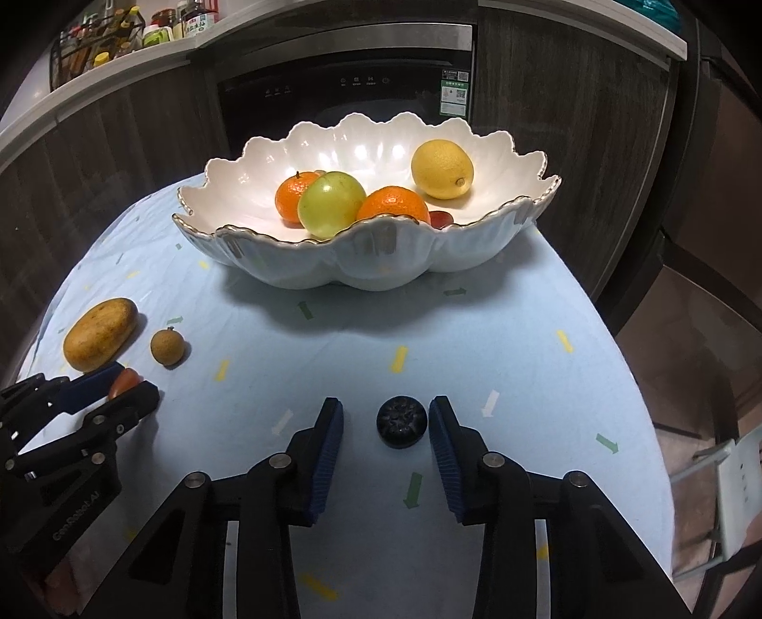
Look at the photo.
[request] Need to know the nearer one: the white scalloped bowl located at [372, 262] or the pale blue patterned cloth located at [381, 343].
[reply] The closer one is the white scalloped bowl.
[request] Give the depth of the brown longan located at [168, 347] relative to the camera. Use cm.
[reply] It's about 14 centimetres away.
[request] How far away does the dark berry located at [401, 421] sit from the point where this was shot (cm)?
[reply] Somewhere near 11 centimetres.
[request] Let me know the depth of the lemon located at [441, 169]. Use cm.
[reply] Estimated at 21 centimetres.
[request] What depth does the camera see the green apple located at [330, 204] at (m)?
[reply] It's about 0.17 metres away.
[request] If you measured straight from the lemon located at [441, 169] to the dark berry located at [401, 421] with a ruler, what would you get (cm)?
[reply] They're about 19 centimetres apart.
